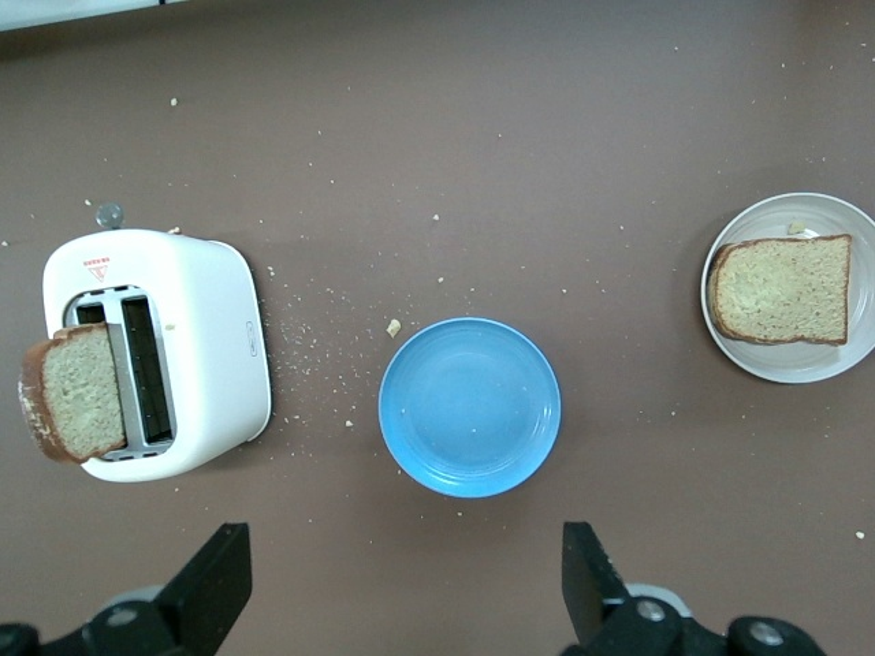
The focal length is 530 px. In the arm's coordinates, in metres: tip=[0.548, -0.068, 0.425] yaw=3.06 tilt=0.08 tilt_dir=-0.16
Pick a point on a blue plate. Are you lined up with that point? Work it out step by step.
Blue plate: pixel (469, 390)
Where the gripper would land: (464, 358)
Gap right in the image ~ 0.005 m
Gap up in the image ~ -0.036 m
Image right, in the arm's axes = (cos(yaw), sin(yaw)) = (cos(3.06), sin(3.06)) = (-0.997, 0.082)
Image up, in the arm's axes = (-sin(yaw), cos(yaw)) = (-0.082, -0.997)
Move = gap right * image right + gap up * image up = 0.005 * (-0.997, 0.082) + (-0.036) * (-0.082, -0.997) = (-0.002, 0.036) m
Goal = tip + move = (0.548, -0.068) + (-0.002, 0.036) = (0.546, -0.032) m
Length of the move = sqrt((-0.002)**2 + 0.036**2) = 0.036 m
Lined up (within 0.02 m)? 0.036 >= 0.02, so no
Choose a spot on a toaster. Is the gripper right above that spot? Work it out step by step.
Toaster: pixel (174, 297)
Where the gripper would land: (464, 358)
Gap right in the image ~ -0.240 m
Gap up in the image ~ 0.074 m
Image right, in the arm's axes = (cos(yaw), sin(yaw)) = (cos(3.06), sin(3.06)) = (-0.997, 0.082)
Image up, in the arm's axes = (-sin(yaw), cos(yaw)) = (-0.082, -0.997)
Move = gap right * image right + gap up * image up = -0.240 * (-0.997, 0.082) + 0.074 * (-0.082, -0.997) = (0.233, -0.093) m
Goal = tip + move = (0.548, -0.068) + (0.233, -0.093) = (0.781, -0.161) m
Length of the move = sqrt(0.233**2 + (-0.093)**2) = 0.251 m
Lined up (within 0.02 m)? 0.251 >= 0.02, so no
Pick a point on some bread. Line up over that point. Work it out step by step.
Bread: pixel (69, 386)
Where the gripper would land: (464, 358)
Gap right in the image ~ -0.299 m
Gap up in the image ~ 0.007 m, ignoring height (the point only appears below the landing spot because of the viewpoint)
Image right, in the arm's axes = (cos(yaw), sin(yaw)) = (cos(3.06), sin(3.06)) = (-0.997, 0.082)
Image up, in the arm's axes = (-sin(yaw), cos(yaw)) = (-0.082, -0.997)
Move = gap right * image right + gap up * image up = -0.299 * (-0.997, 0.082) + 0.007 * (-0.082, -0.997) = (0.298, -0.031) m
Goal = tip + move = (0.548, -0.068) + (0.298, -0.031) = (0.846, -0.099) m
Length of the move = sqrt(0.298**2 + (-0.031)**2) = 0.300 m
Lined up to begin with (within 0.02 m)? 0.300 >= 0.02, so no
